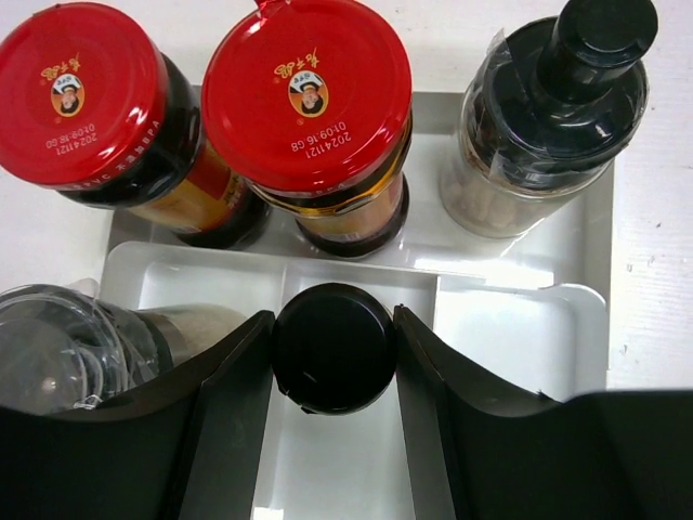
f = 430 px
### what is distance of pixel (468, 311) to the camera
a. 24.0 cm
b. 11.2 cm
a

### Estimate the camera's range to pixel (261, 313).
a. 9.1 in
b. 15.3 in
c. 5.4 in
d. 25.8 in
c

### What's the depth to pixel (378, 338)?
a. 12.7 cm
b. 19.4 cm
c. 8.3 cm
a

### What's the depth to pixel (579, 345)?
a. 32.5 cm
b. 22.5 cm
b

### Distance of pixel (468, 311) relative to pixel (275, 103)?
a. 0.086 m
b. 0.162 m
b

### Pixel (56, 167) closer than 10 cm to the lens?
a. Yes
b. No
b

